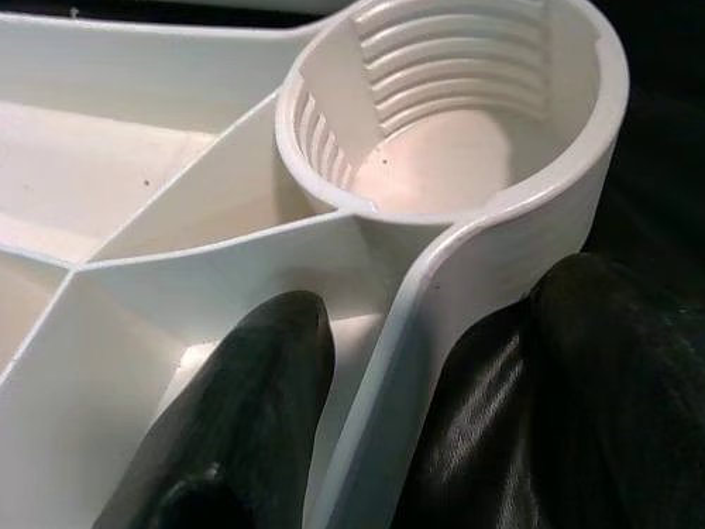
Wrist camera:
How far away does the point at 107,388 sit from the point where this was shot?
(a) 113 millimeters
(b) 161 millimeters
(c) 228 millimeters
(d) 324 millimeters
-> (a)
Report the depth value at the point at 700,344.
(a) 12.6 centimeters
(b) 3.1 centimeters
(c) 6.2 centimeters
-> (c)
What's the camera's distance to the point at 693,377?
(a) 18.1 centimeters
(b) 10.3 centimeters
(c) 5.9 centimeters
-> (c)
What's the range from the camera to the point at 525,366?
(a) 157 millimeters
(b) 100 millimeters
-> (b)
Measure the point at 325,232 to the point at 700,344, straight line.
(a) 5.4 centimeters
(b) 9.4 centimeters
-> (a)
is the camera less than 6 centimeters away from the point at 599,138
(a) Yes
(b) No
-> (b)
